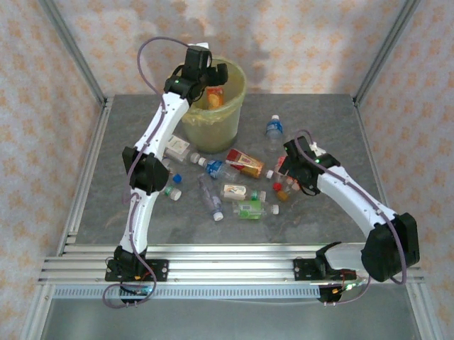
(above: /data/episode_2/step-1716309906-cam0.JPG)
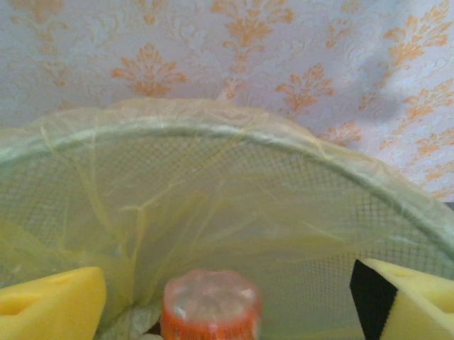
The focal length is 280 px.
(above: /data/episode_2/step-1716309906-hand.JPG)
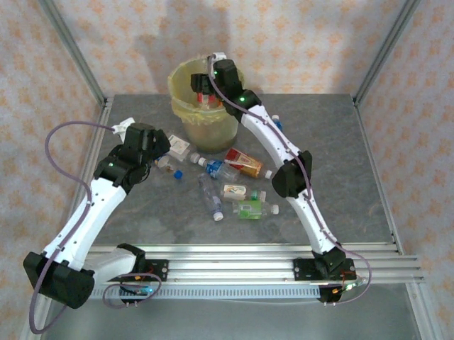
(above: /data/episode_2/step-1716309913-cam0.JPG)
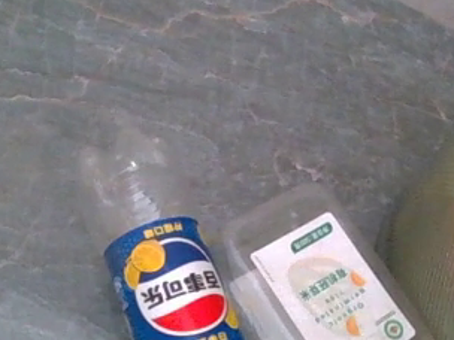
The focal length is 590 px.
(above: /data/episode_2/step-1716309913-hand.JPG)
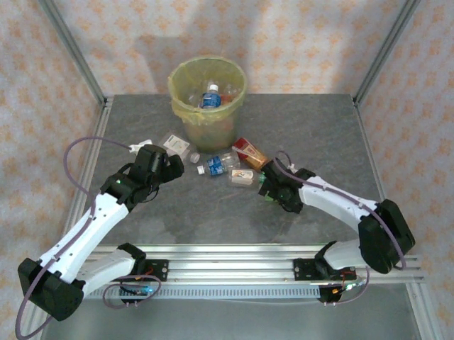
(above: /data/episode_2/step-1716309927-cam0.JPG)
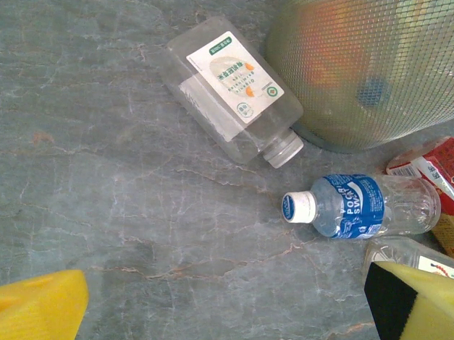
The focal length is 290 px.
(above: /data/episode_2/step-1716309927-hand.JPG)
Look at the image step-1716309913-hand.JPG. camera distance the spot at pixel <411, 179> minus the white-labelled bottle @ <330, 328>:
5.2 inches
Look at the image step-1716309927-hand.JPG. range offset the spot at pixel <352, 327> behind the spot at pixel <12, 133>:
1.5 inches
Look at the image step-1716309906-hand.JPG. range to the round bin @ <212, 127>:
5.1 inches
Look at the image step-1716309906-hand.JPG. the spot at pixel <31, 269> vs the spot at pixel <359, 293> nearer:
The spot at pixel <359, 293>
